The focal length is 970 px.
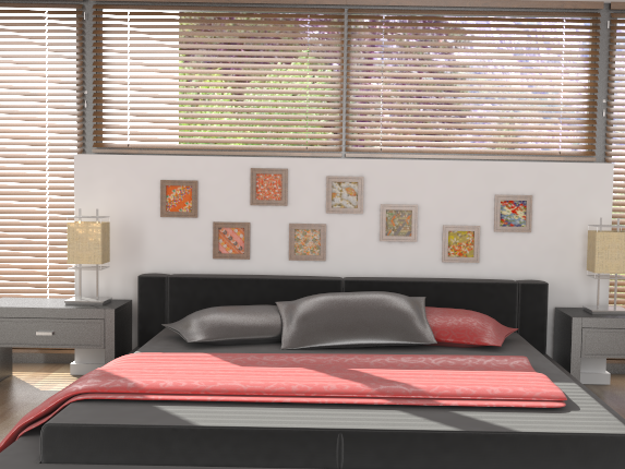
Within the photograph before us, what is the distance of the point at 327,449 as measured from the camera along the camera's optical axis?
116 inches

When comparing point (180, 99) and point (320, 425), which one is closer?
point (320, 425)

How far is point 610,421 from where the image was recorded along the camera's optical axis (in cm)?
309

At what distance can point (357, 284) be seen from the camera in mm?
5047

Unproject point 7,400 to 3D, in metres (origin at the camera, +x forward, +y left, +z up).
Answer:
(4.66, 1.46, -0.80)

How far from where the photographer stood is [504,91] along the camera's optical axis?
17.8 ft

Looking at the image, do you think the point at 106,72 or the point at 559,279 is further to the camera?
the point at 106,72

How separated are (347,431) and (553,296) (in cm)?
256

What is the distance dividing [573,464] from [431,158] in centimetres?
281

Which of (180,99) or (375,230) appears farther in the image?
(180,99)

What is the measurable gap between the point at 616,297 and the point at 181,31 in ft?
9.51

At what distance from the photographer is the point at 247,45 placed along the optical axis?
5.48m

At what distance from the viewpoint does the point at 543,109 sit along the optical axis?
5.43 m

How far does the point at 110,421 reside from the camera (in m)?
3.02

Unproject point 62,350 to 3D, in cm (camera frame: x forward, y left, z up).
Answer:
(557, 143, -67)

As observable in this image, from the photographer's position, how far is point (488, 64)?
5420mm

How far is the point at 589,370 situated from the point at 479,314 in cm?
98

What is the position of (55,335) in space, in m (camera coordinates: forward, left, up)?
(4.86, 1.29, -0.51)

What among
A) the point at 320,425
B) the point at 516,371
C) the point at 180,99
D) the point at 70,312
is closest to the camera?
the point at 320,425

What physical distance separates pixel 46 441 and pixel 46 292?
2.69m

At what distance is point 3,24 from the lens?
5.50 metres

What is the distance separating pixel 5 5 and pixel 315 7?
1.73 metres

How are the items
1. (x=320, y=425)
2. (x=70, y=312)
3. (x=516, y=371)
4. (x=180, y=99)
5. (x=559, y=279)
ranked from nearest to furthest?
1. (x=320, y=425)
2. (x=516, y=371)
3. (x=70, y=312)
4. (x=559, y=279)
5. (x=180, y=99)
